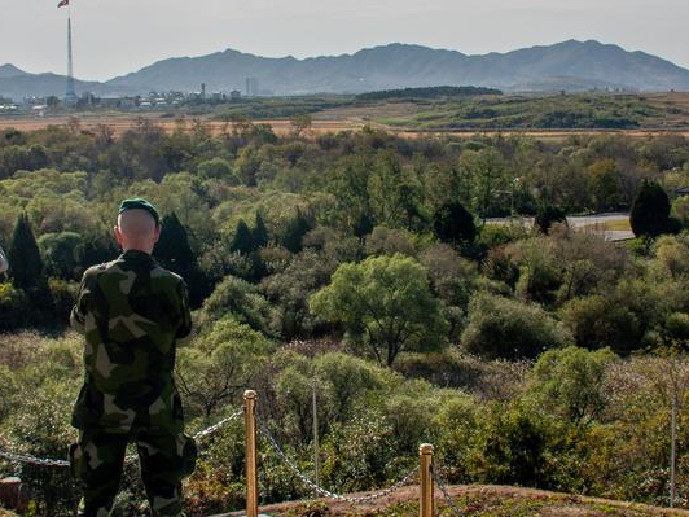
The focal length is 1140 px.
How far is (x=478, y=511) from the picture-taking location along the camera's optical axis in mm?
11207

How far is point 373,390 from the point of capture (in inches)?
1259

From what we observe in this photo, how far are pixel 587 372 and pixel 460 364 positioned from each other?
57.3ft

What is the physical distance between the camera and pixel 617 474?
20.2m

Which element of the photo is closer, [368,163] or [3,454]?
[3,454]

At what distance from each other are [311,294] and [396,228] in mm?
16582

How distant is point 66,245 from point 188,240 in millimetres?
6793

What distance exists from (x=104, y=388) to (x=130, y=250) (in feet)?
2.53

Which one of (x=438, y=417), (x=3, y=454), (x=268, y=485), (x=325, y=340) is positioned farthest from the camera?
(x=325, y=340)

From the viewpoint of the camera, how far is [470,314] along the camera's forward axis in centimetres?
5270

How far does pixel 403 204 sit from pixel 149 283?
7022 centimetres

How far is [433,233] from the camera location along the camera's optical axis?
71472mm

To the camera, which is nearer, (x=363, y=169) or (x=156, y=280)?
(x=156, y=280)

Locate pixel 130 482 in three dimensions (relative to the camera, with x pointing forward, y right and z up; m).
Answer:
(17.59, -3.33, -3.49)

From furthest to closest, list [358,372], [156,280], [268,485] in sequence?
[358,372] → [268,485] → [156,280]

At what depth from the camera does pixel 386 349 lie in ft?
167

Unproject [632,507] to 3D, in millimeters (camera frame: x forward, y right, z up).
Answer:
(11270, 2887, -2493)

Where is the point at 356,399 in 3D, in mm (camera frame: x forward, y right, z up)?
(30327, 333, -3793)

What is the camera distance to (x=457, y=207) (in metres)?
71.6

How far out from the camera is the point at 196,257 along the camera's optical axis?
6413 centimetres

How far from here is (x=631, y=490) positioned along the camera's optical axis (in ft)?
63.1

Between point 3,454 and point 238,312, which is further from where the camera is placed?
point 238,312

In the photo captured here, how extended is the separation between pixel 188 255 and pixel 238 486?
44949 millimetres
